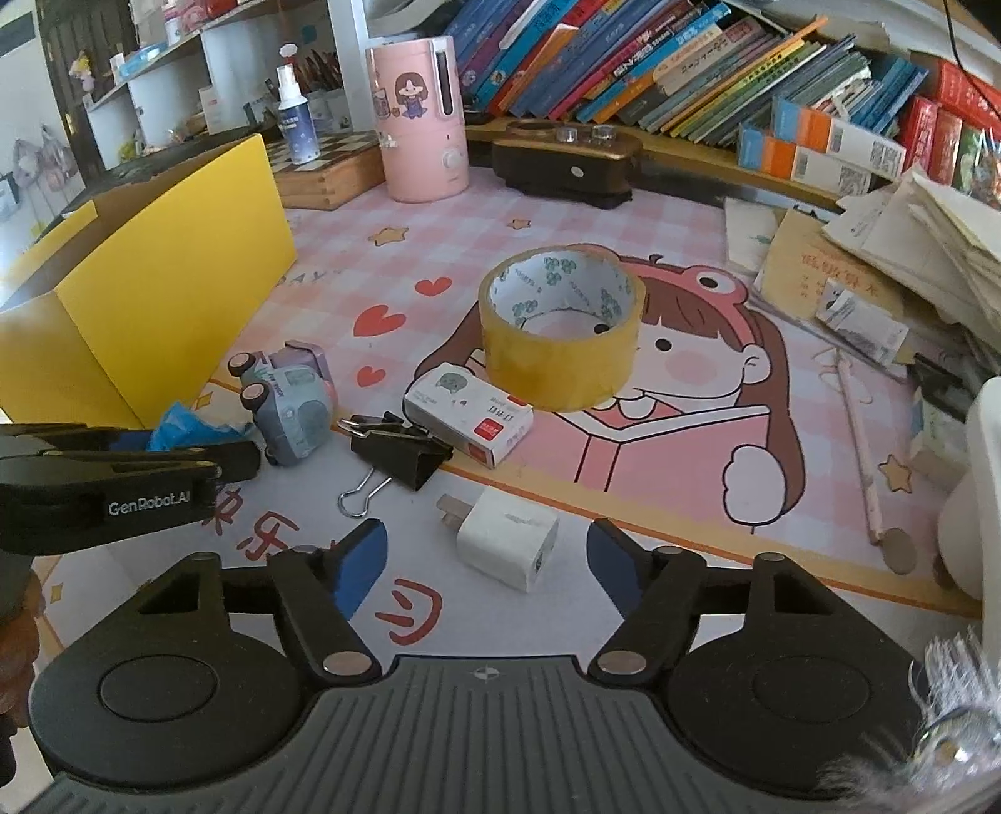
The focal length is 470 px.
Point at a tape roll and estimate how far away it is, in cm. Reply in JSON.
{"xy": [561, 312], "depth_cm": 27.7}
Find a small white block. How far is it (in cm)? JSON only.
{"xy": [508, 535], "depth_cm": 15.5}
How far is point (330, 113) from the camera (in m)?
0.641
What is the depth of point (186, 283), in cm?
23.7
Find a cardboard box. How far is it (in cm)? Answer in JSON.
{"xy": [463, 411], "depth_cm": 20.9}
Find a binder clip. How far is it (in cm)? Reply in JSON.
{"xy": [405, 453], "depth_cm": 19.5}
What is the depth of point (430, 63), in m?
0.315
